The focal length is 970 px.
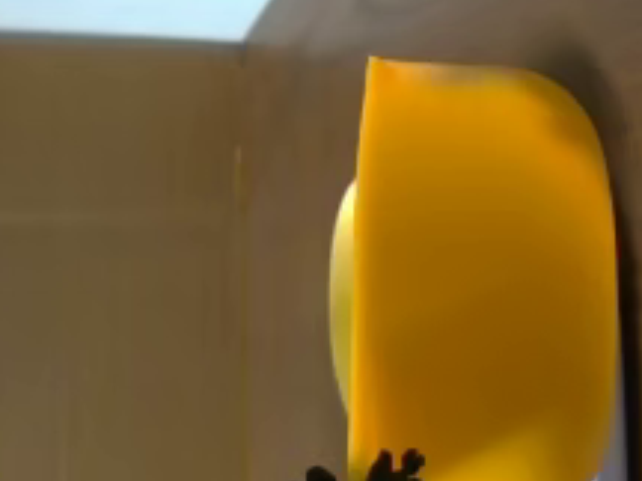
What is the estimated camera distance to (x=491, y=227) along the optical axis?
105 mm

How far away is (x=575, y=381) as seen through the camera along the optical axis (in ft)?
0.34

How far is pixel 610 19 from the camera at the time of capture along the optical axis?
1.269 feet

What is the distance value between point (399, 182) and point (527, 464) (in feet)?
0.11

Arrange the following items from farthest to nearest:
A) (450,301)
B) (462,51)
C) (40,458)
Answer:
1. (40,458)
2. (462,51)
3. (450,301)

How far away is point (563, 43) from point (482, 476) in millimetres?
353

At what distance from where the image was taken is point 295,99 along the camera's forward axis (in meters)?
0.92

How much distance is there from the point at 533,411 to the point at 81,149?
3.668ft

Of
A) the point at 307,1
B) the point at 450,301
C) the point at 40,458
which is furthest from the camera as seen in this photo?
the point at 40,458

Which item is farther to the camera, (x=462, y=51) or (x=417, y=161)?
(x=462, y=51)

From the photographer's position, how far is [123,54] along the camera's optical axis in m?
1.19

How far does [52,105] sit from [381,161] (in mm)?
1116

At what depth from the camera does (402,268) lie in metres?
0.10

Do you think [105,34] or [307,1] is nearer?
[307,1]

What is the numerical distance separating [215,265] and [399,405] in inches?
43.71

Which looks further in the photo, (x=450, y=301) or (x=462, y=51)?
(x=462, y=51)

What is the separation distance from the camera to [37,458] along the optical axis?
3.743 ft

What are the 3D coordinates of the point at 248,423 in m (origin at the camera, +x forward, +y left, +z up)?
(1.169, 0.087, -0.219)

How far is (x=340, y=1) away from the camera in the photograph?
768 millimetres

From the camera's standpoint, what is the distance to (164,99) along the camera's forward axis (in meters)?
1.20

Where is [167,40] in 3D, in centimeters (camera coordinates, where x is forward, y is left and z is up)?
(120.2, 19.0, 25.1)

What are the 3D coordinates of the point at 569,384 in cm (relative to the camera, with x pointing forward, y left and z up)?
(10.4, -2.7, -1.6)
